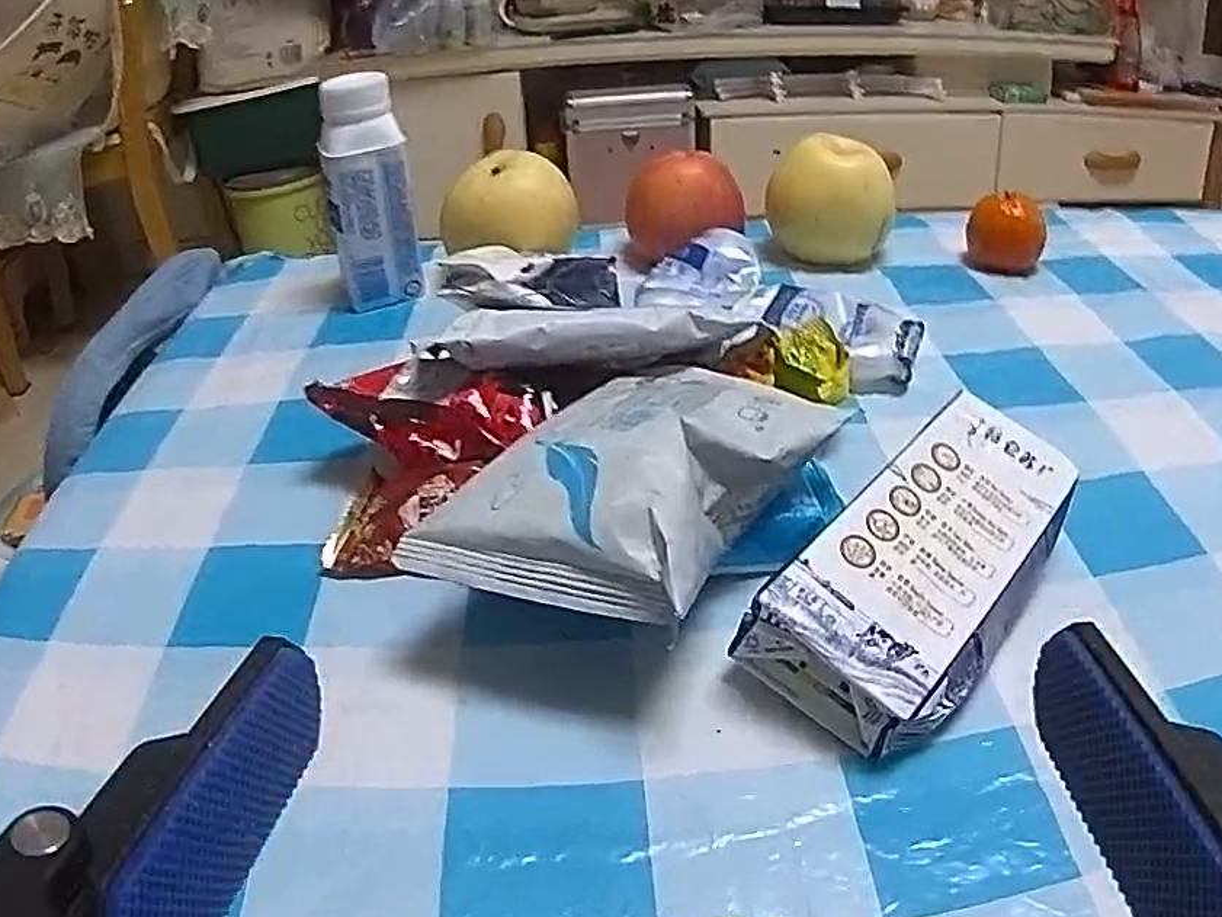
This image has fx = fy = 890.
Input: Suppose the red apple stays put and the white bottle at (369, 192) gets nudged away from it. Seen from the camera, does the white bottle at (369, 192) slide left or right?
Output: Left.
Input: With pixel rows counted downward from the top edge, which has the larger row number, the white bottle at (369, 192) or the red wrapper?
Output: The red wrapper.
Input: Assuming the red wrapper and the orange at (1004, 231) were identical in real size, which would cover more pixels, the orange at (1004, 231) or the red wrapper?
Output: The red wrapper.
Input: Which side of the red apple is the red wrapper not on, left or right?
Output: Right.
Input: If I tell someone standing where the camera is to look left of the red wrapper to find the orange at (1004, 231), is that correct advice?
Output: No.
